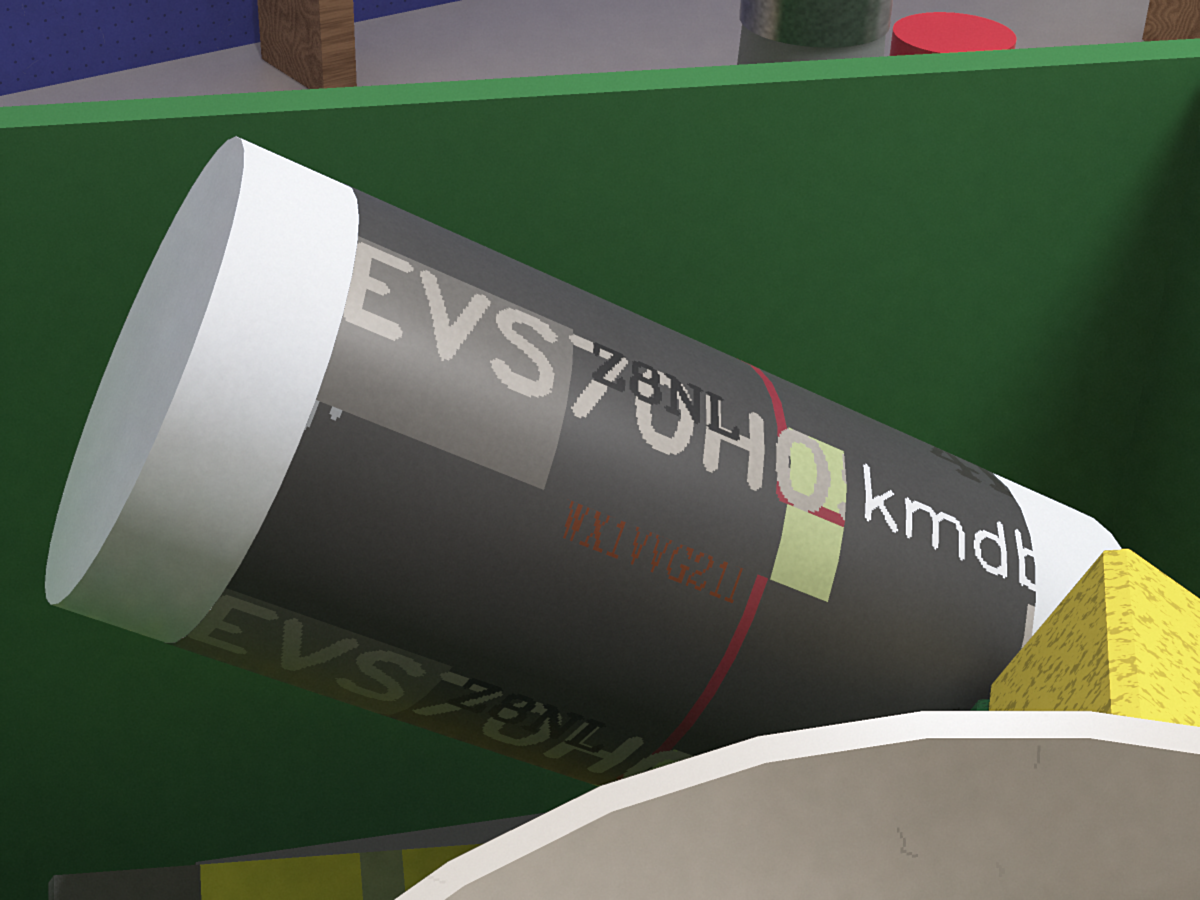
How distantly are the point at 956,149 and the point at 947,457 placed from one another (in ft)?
0.31

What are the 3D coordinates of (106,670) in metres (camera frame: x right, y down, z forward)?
(-0.096, 0.043, 0.360)

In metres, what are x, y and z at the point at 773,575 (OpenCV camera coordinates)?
(0.022, 0.016, 0.235)

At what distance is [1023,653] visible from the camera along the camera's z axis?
23.8 centimetres

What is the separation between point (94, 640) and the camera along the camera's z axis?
35.6 centimetres

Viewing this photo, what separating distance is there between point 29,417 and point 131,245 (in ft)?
0.12

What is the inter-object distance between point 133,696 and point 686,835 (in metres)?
0.21

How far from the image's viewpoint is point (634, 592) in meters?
0.23

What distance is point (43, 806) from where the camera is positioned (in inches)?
14.74

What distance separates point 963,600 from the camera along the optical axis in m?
0.25

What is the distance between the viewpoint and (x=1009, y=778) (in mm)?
181

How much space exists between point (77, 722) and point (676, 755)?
168mm

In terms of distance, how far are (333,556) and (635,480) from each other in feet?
0.13

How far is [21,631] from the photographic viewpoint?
13.81 inches

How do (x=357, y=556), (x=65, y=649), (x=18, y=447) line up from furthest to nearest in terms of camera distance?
1. (x=65, y=649)
2. (x=18, y=447)
3. (x=357, y=556)

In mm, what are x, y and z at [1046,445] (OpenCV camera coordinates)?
(92, -1, 384)

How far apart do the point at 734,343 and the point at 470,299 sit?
0.437ft

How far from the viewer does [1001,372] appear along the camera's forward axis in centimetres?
37.1

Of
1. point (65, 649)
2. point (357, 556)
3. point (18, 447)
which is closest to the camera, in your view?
point (357, 556)

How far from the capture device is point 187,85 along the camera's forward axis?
311.8cm

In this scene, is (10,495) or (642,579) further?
(10,495)

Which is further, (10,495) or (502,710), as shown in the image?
(10,495)
